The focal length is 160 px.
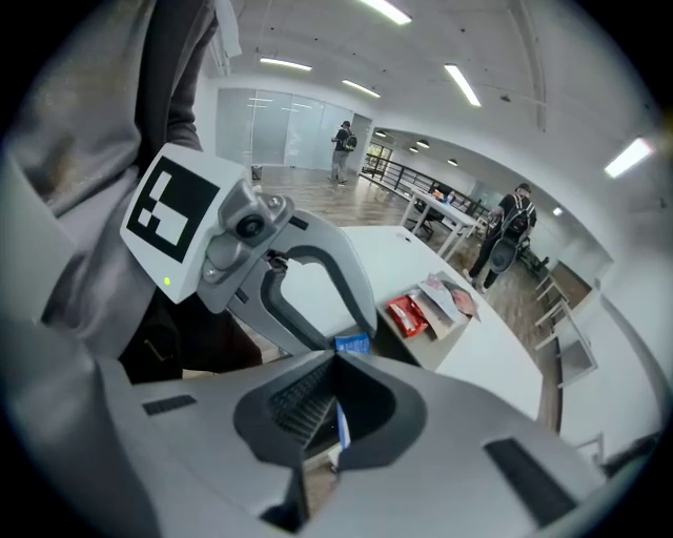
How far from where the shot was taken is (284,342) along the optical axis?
4.74 inches

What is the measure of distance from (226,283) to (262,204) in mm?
69

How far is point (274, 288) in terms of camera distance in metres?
0.129

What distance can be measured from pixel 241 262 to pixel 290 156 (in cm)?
569.6

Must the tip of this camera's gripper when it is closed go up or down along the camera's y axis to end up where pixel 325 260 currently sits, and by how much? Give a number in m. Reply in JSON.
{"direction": "up", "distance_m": 0.063}

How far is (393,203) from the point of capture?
3.823 metres

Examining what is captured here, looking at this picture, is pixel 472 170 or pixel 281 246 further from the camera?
pixel 472 170

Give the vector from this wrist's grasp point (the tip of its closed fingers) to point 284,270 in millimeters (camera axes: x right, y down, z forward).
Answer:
(-39, -55, 26)

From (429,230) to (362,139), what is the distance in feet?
14.721

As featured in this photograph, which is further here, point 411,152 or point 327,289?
point 411,152

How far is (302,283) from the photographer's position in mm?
297

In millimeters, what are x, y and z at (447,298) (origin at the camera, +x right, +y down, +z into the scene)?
(163, 39, 209)

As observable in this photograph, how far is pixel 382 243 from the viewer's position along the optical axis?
1.618 feet

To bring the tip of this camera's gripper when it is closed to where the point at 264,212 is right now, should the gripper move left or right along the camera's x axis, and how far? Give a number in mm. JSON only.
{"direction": "left", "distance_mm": 47}

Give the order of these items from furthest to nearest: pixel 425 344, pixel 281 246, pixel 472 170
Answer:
pixel 472 170 > pixel 425 344 > pixel 281 246

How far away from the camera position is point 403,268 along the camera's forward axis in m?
0.419

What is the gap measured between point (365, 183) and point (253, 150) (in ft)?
11.744

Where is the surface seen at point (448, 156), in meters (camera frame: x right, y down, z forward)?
(3.470, -3.692, 3.733)

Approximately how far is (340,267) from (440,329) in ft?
0.559

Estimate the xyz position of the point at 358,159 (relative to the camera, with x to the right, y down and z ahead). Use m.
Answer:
(0.726, -4.216, 5.123)

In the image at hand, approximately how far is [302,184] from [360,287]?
147.98 inches

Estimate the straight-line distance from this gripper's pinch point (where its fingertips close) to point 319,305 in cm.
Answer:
16.6

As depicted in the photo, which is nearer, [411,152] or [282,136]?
[282,136]

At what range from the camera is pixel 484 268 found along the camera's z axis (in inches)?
96.78

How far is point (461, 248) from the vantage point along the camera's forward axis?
2.754 metres

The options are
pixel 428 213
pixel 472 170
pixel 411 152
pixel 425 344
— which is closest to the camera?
pixel 425 344

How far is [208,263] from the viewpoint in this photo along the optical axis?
0.107 m
